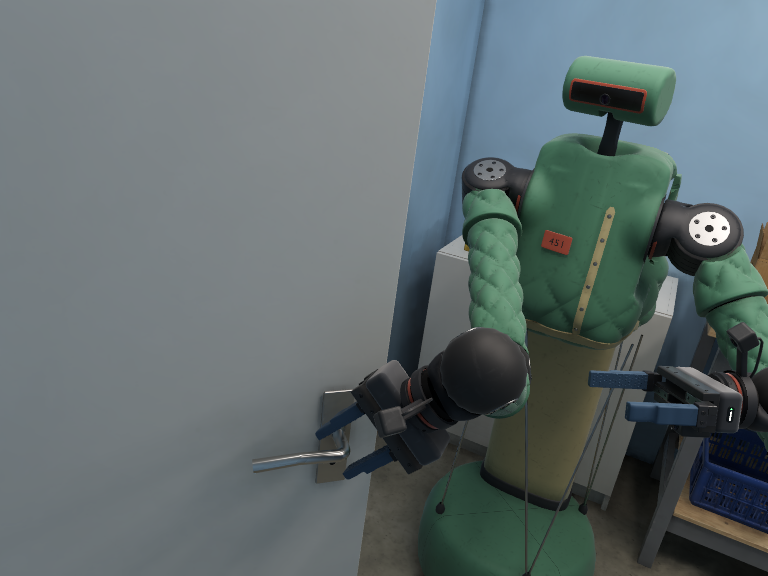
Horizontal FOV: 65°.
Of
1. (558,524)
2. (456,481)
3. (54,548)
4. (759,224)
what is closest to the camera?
(54,548)

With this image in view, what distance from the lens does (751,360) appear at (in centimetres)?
114.4

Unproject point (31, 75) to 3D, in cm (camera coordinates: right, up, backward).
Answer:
(-31.1, 18.8, -53.0)

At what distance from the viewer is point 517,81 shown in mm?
2258

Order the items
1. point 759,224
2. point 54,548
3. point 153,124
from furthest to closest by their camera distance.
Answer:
point 759,224, point 54,548, point 153,124

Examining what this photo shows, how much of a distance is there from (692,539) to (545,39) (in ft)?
5.754

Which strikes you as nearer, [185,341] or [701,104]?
[185,341]

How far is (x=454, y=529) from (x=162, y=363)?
129.7cm

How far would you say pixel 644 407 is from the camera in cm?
65.9

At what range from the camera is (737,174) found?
2026 millimetres

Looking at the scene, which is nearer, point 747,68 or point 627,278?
point 627,278

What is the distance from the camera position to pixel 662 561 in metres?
2.002

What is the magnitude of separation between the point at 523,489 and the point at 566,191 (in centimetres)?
99.7

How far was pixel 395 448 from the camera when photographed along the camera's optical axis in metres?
0.653

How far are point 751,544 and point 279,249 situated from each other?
6.029 ft

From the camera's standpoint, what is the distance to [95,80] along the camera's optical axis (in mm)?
547

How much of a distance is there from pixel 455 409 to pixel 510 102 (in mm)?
1916

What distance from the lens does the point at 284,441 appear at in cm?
78.5

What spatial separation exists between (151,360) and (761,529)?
193.0cm

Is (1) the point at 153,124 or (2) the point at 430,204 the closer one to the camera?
(1) the point at 153,124

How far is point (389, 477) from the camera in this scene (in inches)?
87.40

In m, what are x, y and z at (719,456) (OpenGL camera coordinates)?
(1.212, -0.609, -2.166)

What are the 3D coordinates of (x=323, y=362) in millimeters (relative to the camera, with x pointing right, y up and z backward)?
(-76, -94, -754)
